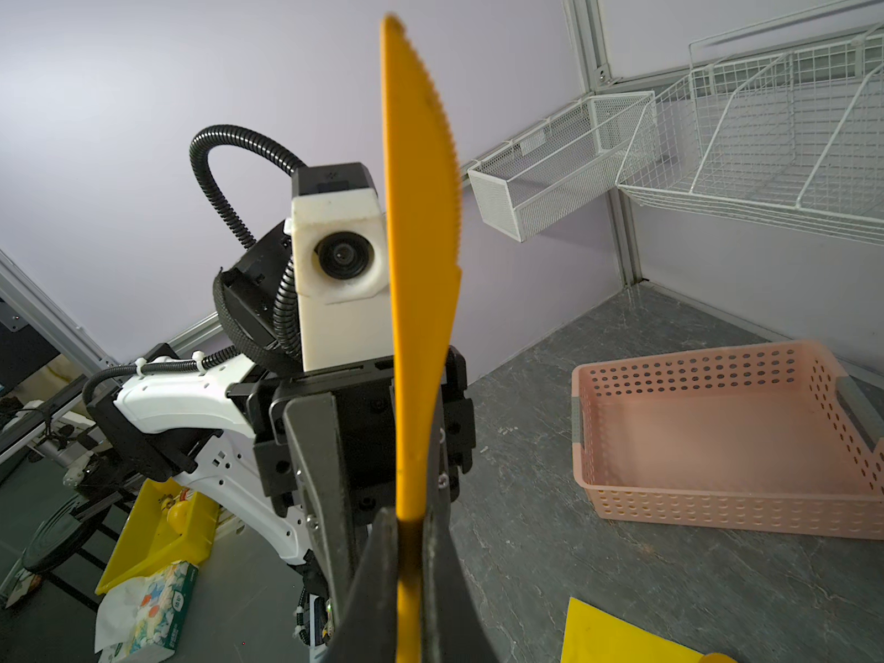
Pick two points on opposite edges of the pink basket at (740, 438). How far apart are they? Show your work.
Actual span ≈ 23.0 cm
Opposite edges: (743, 528), (757, 345)
Span in the image = √((757 - 743)² + (528 - 345)²) = 184 px
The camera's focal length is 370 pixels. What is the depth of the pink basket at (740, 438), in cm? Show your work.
Depth = focal length · actual span / span in the image = 370 · 23.0 / 184 = 46.2 cm
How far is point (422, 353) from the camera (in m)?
0.07
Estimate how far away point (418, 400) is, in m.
0.08
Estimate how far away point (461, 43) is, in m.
0.64
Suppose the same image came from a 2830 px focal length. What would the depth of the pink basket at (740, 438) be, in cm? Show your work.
Depth = focal length · actual span / span in the image = 2830 · 23.0 / 184 = 353.8 cm
